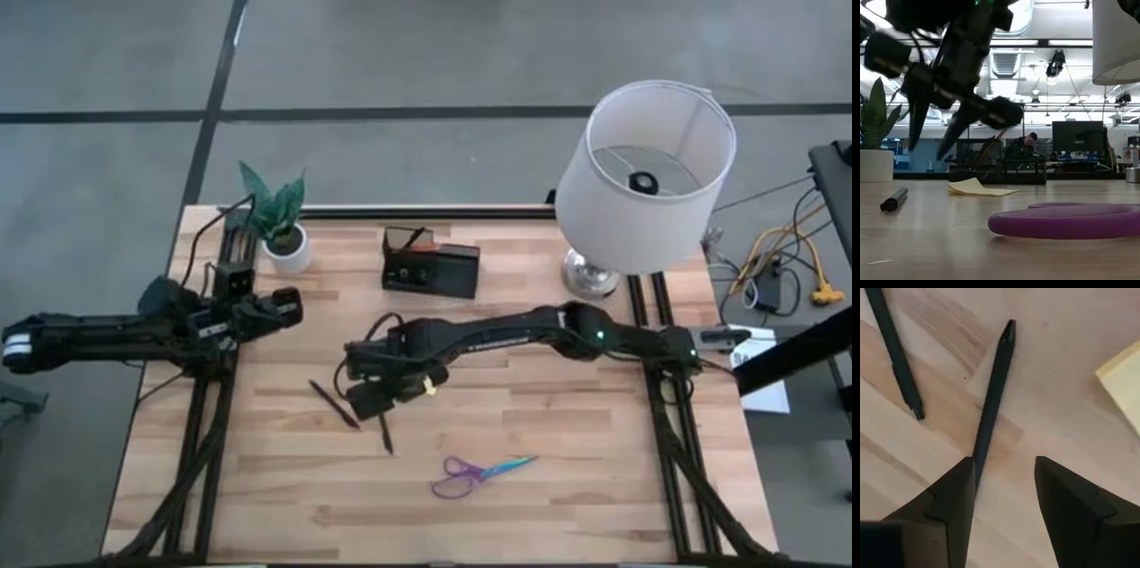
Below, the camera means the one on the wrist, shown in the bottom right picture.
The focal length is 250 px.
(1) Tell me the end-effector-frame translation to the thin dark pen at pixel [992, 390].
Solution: Left by 0.007 meters, up by 0.021 meters, forward by 0.061 meters.
